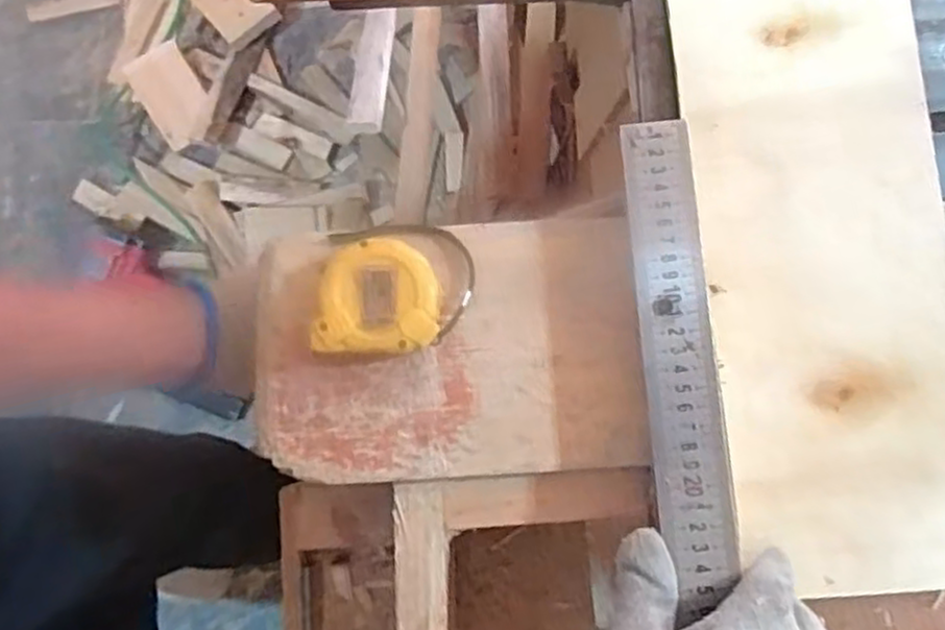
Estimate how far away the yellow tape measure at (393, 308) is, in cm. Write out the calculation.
Opposite edges: (315, 297), (442, 297)
True span ≈ 7.2 cm
Span in pixels = 442 − 315 = 127 px
Focal length ≈ 770 px
Depth = focal length × true span / span in pixels = 770 × 7.2 / 127 = 43.7 cm
